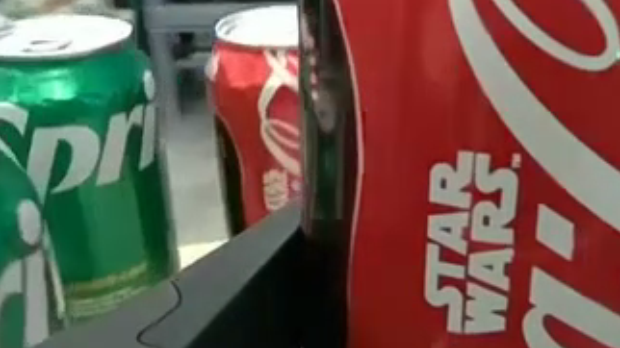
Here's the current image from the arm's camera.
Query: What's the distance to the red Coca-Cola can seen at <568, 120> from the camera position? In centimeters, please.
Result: 6.0cm
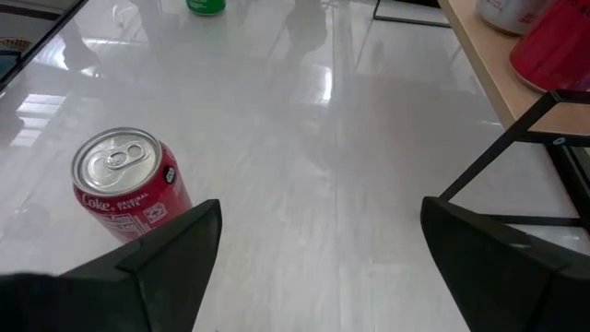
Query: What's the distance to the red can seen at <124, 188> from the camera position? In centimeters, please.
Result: 18.4cm
